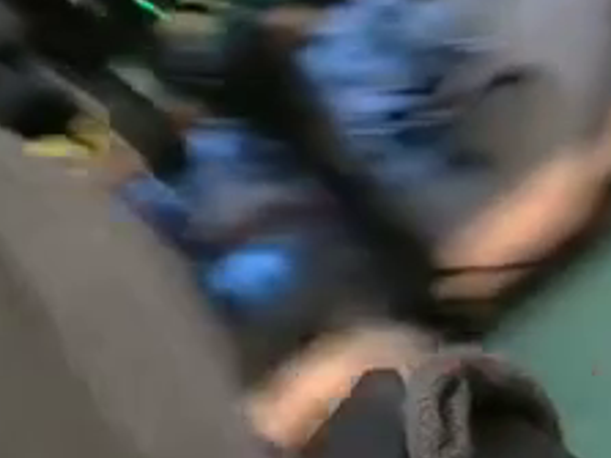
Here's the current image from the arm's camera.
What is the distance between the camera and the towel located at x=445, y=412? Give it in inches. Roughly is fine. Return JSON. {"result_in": 4}
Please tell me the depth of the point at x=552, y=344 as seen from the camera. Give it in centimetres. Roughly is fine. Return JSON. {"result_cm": 89}
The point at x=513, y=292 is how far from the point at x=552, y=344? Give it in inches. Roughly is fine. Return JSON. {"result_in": 3}
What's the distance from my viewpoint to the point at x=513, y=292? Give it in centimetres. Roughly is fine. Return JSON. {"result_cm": 95}
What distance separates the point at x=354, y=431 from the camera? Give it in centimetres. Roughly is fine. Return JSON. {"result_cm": 9}
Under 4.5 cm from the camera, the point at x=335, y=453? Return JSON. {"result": false}
